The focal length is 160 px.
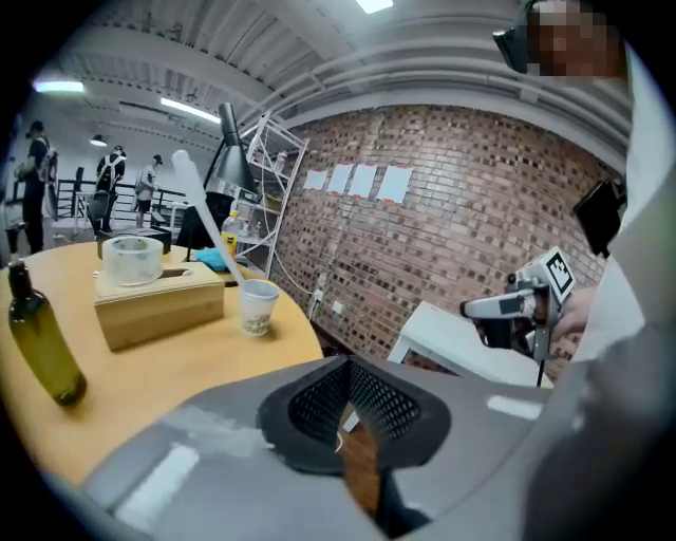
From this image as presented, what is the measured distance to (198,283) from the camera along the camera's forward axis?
0.23 m

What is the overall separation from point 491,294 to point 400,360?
76.0 cm

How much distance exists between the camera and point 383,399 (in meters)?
0.07

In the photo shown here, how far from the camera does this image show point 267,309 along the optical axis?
0.28 meters

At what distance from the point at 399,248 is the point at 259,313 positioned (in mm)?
1045

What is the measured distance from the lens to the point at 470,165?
0.80m

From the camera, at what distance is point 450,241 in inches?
36.10

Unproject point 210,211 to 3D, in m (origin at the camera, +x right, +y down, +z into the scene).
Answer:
(-1.053, -0.511, 0.997)

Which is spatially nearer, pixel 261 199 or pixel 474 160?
pixel 474 160

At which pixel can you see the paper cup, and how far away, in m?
(256, 308), 0.259 m

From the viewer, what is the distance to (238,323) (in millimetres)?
294

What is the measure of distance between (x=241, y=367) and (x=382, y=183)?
54.87 inches

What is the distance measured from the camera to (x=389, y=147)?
1120 millimetres

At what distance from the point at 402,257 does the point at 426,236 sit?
0.22m

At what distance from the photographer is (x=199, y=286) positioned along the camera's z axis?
22.8cm

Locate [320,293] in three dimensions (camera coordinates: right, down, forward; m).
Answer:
(-0.227, 0.164, 1.528)

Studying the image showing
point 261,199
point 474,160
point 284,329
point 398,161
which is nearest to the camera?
point 284,329

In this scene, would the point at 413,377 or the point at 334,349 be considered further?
the point at 334,349
